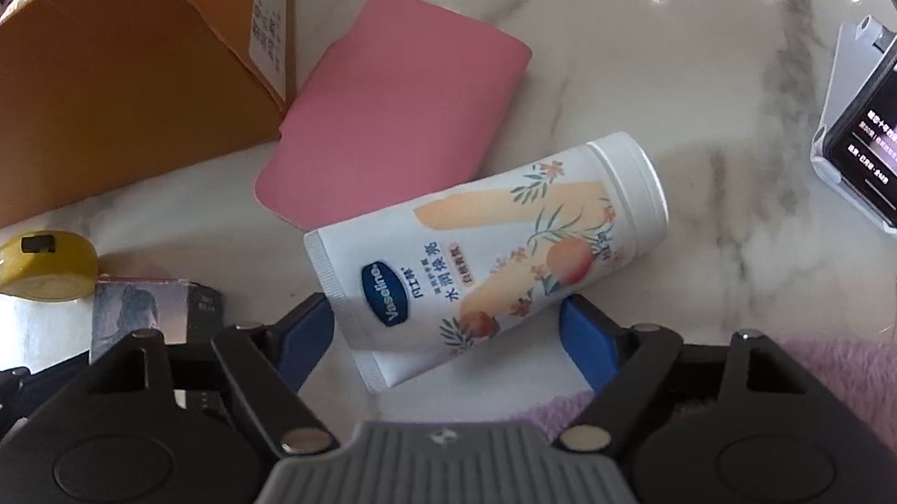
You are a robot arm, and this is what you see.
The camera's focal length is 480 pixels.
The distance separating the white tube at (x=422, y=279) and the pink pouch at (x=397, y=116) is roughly 7 centimeters.
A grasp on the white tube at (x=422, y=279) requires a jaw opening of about 4 centimeters.
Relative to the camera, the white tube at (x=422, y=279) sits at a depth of 12 centimeters.
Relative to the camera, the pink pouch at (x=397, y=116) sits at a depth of 17 centimeters.
